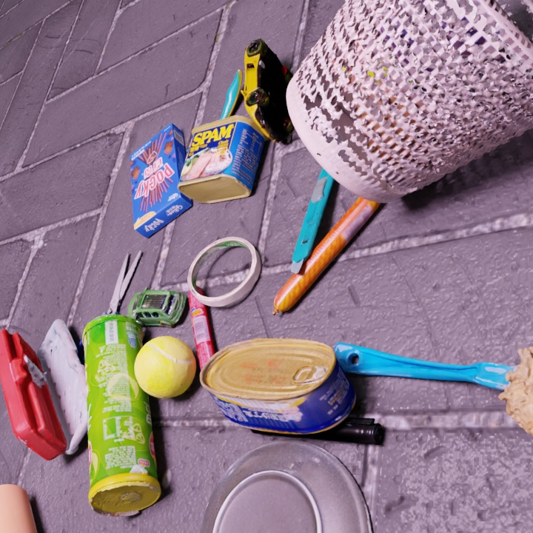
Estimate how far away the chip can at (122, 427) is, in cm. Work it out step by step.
Opposite edges: (116, 313), (124, 516)
Physical span across the line of sight: about 22.1 cm
Span in the image = sqrt((124 - 116)^2 + (516 - 313)^2) = 203 px
Focal length: about 680 px
Distance = focal length * physical span / span in the image = 680 * 22.1 / 203 = 74.0 cm
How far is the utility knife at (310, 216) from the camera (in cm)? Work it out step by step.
Opposite edges: (327, 173), (295, 274)
Physical span across the line of sight: about 11.0 cm
Span in the image = sqrt((327 - 295)^2 + (274 - 173)^2) = 106 px
Distance = focal length * physical span / span in the image = 680 * 11.0 / 106 = 70.6 cm
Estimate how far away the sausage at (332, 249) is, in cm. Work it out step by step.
Opposite edges: (370, 200), (273, 314)
Physical span across the line of sight: about 14.8 cm
Span in the image = sqrt((370 - 273)^2 + (314 - 200)^2) = 150 px
Distance = focal length * physical span / span in the image = 680 * 14.8 / 150 = 67.1 cm
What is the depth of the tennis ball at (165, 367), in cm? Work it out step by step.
Opposite edges: (133, 367), (196, 367)
Physical span across the line of sight: about 6.7 cm
Span in the image = 196 - 133 = 63 px
Distance = focal length * physical span / span in the image = 680 * 6.7 / 63 = 72.3 cm
